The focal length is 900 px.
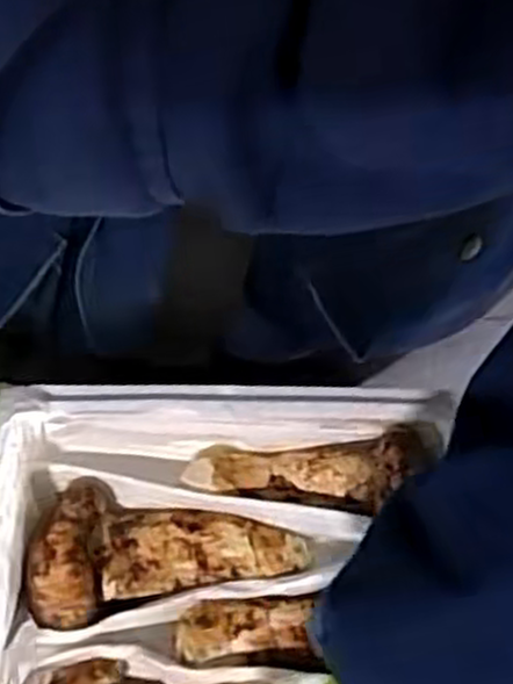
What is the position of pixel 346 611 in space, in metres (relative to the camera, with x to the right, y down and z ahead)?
(0.029, 0.085, 0.293)

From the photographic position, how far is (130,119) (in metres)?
0.177

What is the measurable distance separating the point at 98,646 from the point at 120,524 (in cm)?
5.2

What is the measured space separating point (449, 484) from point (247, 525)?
14.8 cm

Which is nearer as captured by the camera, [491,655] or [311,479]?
[491,655]

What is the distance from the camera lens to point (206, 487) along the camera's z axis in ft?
1.395

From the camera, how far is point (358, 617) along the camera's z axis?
11.42 inches

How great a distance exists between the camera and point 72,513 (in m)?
0.407

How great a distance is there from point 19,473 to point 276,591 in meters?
0.127

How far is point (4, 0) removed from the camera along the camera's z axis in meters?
0.144

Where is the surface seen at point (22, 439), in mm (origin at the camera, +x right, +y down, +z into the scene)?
(-106, 44, 413)

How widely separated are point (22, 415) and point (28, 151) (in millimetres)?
247

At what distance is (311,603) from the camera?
412mm

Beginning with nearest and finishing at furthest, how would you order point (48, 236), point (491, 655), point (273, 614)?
point (491, 655) < point (48, 236) < point (273, 614)

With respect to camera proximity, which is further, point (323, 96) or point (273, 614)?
point (273, 614)

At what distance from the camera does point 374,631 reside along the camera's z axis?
285mm

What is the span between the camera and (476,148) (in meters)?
0.191

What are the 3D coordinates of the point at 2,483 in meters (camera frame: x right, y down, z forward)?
(-0.113, 0.062, 0.405)

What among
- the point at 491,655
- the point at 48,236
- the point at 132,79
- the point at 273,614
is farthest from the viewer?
the point at 273,614

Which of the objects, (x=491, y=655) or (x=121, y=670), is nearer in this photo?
(x=491, y=655)

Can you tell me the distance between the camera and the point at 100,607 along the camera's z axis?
407 mm

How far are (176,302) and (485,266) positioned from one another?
0.156 meters

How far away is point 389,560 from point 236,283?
134 millimetres
